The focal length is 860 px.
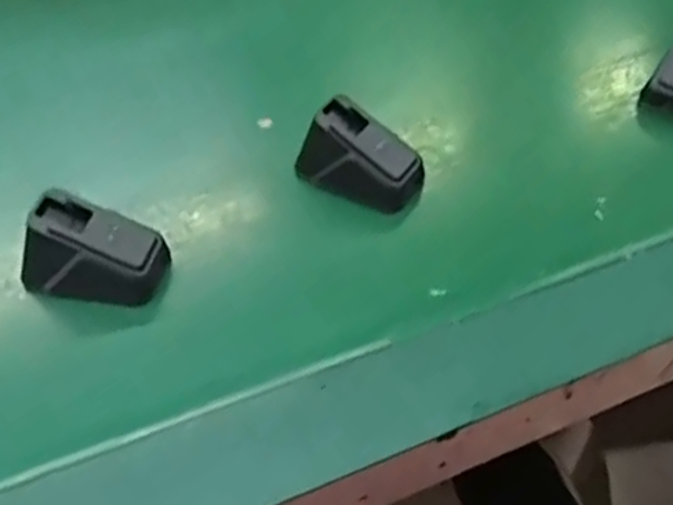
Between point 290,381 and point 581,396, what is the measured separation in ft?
0.46

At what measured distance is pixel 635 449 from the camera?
1.16 m

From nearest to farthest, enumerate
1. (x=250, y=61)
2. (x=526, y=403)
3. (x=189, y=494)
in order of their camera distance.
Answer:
(x=189, y=494) < (x=526, y=403) < (x=250, y=61)

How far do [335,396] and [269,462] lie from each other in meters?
0.04

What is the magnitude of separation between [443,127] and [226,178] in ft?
1.24

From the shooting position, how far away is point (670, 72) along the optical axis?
0.53m

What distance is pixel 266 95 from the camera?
1404mm

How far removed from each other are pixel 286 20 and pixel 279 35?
3.0 cm

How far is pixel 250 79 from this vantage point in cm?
138.4

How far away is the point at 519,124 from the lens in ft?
4.61

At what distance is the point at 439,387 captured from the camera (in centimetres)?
39.9

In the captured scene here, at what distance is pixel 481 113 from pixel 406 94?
13.0 centimetres

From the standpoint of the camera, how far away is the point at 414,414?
0.39 meters

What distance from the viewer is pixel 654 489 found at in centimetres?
113.5

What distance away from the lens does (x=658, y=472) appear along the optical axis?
1144mm

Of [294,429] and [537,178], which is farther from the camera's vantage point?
[537,178]

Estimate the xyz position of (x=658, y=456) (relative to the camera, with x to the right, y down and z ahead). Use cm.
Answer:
(43.4, 27.4, 115.1)

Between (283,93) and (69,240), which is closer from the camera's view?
(69,240)

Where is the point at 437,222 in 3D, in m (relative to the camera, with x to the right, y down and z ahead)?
(0.187, -0.055, 1.580)

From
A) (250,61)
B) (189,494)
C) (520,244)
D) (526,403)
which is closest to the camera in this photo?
(189,494)

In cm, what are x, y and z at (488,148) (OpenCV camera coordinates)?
(26.1, -17.8, 146.5)

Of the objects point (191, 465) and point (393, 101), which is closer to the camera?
point (191, 465)

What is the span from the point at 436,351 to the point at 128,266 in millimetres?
155
